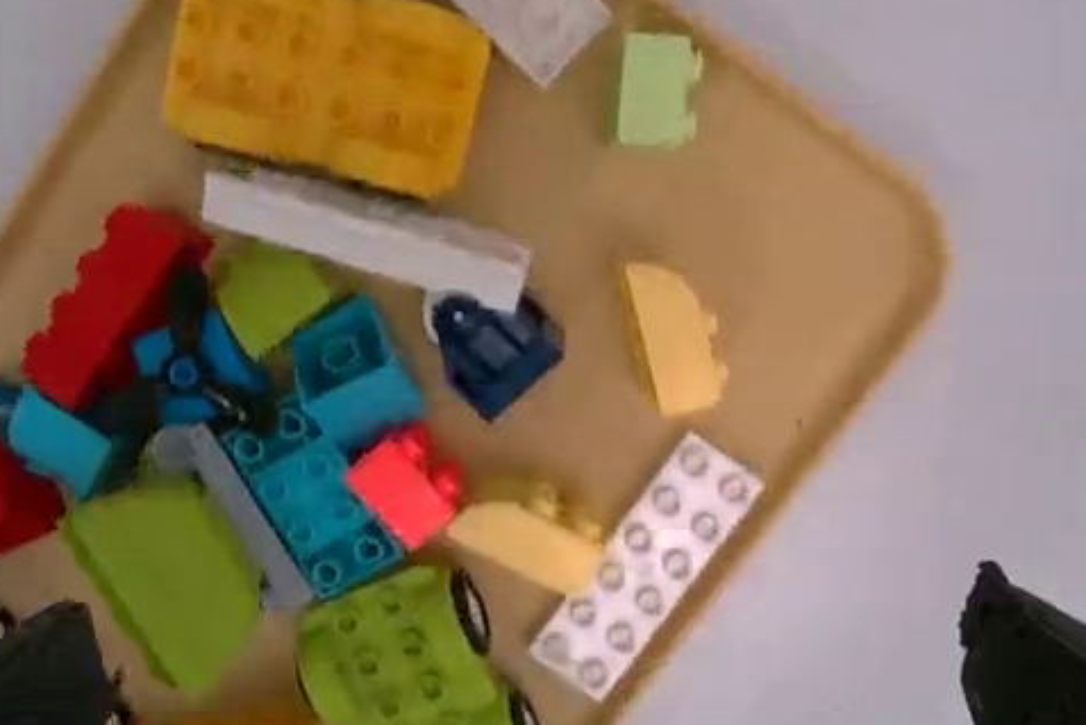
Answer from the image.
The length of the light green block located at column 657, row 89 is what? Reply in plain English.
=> Looks like 3.4 centimetres.
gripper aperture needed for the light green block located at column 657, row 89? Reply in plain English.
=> I'd estimate 2.1 centimetres.
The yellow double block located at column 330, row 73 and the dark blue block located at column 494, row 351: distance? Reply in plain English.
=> Just about 10.0 centimetres.
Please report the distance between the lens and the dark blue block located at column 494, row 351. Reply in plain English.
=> Approximately 27.2 centimetres.
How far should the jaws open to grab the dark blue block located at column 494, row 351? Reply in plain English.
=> About 3.7 centimetres across.
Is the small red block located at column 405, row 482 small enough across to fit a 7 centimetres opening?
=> yes
